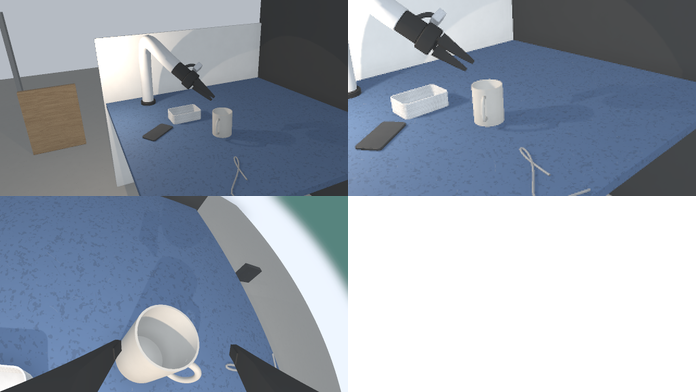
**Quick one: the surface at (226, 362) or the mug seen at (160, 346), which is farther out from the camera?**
The surface at (226, 362).

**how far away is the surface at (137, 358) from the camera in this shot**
Around 18.6 cm.

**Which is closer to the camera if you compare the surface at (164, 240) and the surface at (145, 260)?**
The surface at (145, 260).

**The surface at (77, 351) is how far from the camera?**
Around 23.3 cm.

